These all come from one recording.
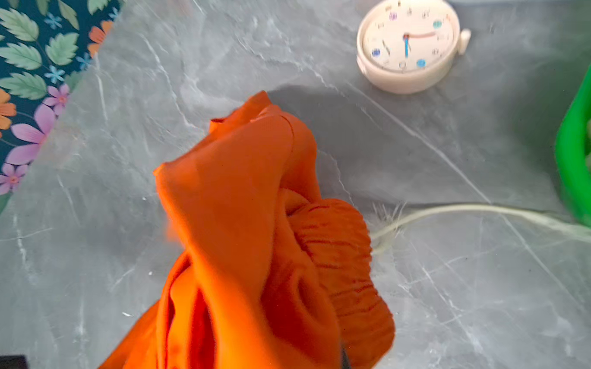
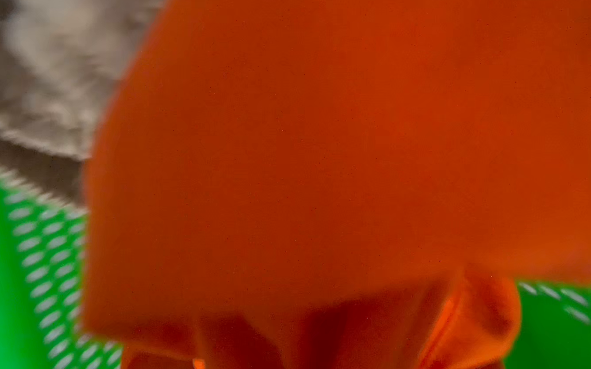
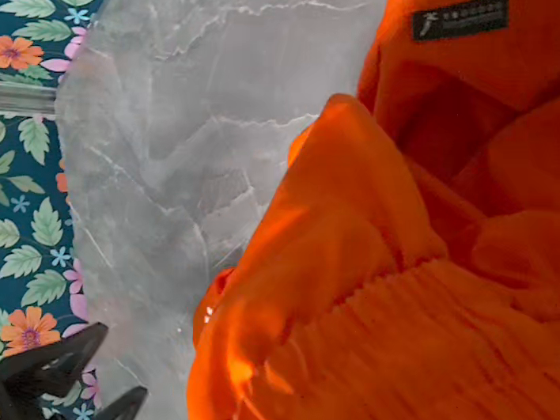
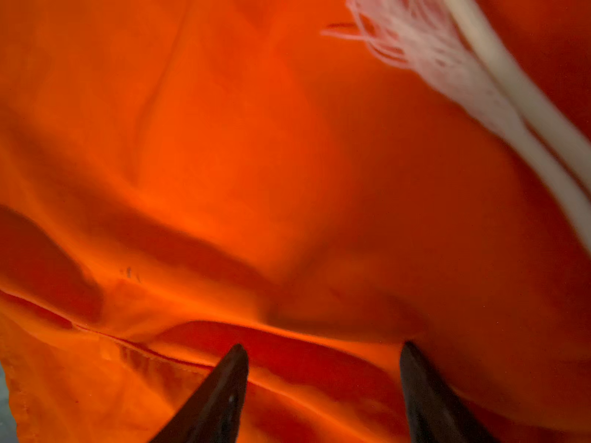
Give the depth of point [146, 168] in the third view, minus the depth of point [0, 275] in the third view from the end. 47.9 centimetres
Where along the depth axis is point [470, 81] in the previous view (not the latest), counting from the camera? about 24.2 centimetres
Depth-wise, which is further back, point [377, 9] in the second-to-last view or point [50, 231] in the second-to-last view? point [50, 231] in the second-to-last view
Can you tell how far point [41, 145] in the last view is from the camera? about 14.0 centimetres
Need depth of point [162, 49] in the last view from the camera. about 10.2 centimetres
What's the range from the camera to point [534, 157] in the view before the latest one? about 22.0 centimetres
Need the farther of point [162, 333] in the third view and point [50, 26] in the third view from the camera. point [50, 26] in the third view
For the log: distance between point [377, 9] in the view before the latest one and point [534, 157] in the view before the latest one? about 17.3 centimetres
